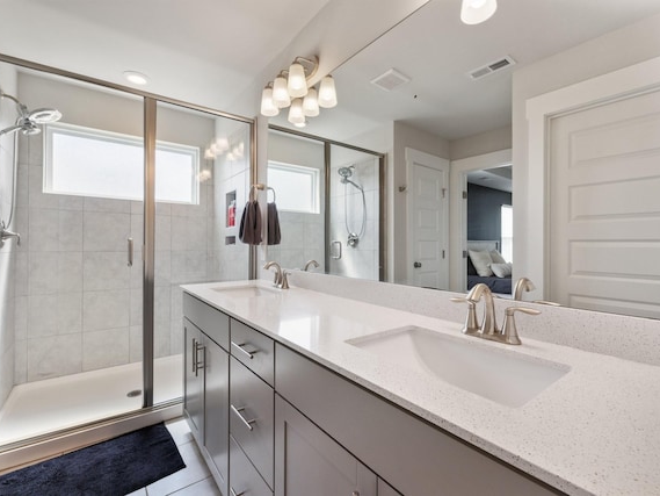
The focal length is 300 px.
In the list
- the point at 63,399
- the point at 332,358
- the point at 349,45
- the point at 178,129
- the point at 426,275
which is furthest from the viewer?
the point at 178,129

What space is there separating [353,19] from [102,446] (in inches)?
105

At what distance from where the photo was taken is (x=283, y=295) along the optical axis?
5.40 ft

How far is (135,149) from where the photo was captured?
2.44 meters

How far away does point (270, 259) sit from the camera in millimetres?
2157

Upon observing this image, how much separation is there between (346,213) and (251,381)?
0.92 m

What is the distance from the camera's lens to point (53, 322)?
228 cm

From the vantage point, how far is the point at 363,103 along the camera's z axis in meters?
1.47

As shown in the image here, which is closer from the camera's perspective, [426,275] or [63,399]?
[426,275]

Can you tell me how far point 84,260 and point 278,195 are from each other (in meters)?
1.73

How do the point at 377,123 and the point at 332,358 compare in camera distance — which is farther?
the point at 377,123

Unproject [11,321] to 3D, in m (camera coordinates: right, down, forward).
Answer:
(-2.19, 0.50, 1.99)

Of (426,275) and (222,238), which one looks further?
(222,238)

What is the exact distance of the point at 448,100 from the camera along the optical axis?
112cm

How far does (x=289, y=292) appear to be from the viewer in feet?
5.76

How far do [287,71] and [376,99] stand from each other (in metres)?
0.81

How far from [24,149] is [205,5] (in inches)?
68.2

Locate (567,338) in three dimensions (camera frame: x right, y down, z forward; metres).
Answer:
(0.64, 0.24, 0.83)

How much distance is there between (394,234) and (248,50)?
1.60m

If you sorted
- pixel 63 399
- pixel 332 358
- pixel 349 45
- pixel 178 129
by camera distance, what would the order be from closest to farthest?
pixel 332 358
pixel 349 45
pixel 63 399
pixel 178 129

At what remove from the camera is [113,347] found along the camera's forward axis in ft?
8.12

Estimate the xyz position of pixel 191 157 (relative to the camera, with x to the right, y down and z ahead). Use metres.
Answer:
(-1.25, -0.82, 2.67)

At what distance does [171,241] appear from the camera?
2.55 meters
